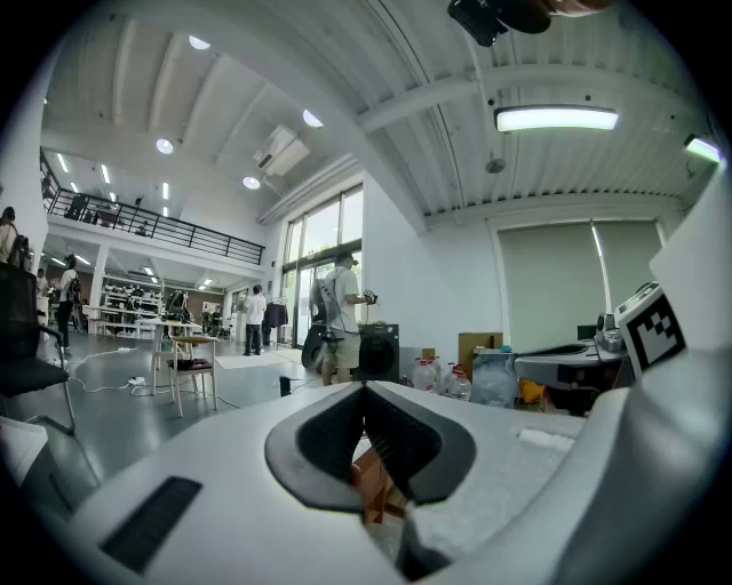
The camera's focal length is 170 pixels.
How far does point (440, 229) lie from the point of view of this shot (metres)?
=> Point (440, 229) appears at a camera distance of 2.58 m.
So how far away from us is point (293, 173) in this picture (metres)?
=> The photo places point (293, 173) at a depth of 4.56 m.
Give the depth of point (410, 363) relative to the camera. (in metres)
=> In camera coordinates, point (410, 363) has a depth of 2.54 m.
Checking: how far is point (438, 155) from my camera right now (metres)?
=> The range from the camera to point (438, 155) is 1.47 m.
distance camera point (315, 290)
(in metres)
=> In camera coordinates, point (315, 290) has a depth of 1.73 m.
